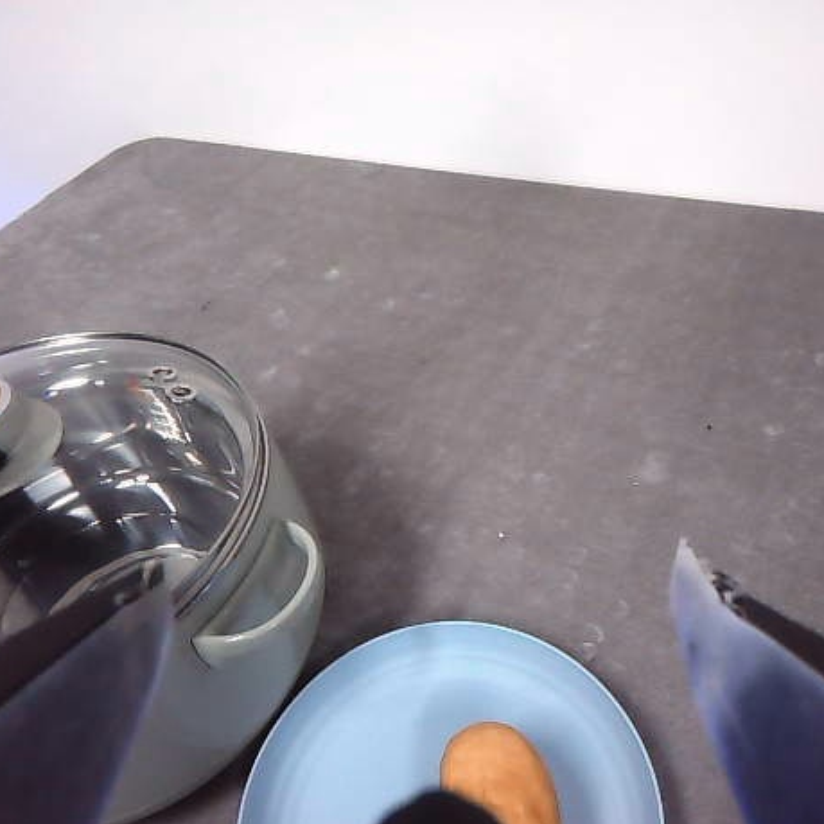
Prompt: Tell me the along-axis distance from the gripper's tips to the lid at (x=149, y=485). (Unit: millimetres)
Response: That'd be 329mm.

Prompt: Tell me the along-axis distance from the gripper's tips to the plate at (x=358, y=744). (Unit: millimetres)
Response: That'd be 225mm.

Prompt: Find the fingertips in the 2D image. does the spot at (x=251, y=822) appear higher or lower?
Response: In the 2D image, the spot at (x=251, y=822) appears lower than the fingertips.

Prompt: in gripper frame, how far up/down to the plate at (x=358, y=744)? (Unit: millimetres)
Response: Move the gripper 239mm down.

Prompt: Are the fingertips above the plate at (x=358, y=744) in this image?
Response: Yes.

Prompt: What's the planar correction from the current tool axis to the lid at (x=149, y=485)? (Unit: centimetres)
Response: Move 16.5cm to the left and 13.7cm down.

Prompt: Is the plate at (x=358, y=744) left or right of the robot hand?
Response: That's left.

